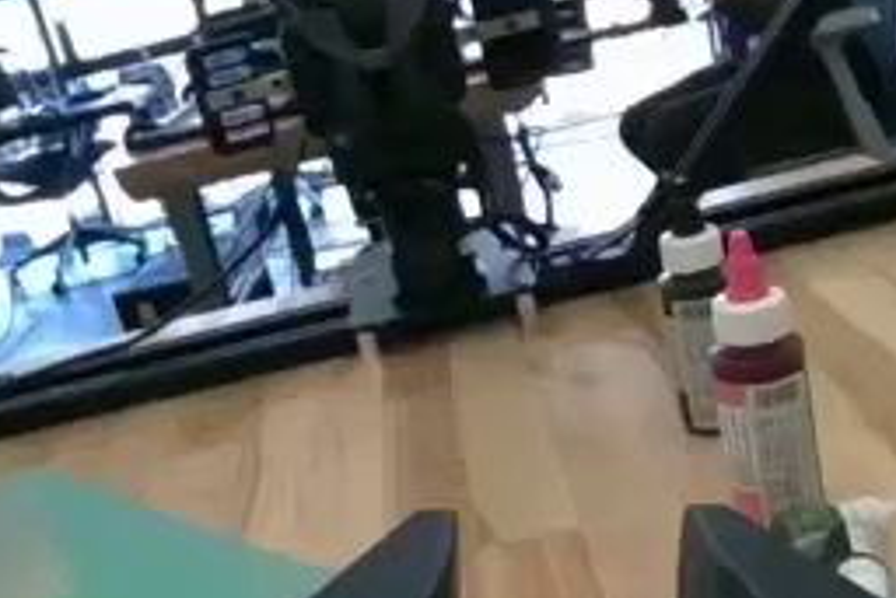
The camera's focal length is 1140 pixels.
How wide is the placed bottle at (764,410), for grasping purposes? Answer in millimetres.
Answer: 34 millimetres
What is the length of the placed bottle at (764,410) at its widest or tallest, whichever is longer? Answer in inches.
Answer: 4.2 inches
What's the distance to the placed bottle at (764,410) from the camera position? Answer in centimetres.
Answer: 41.5 centimetres
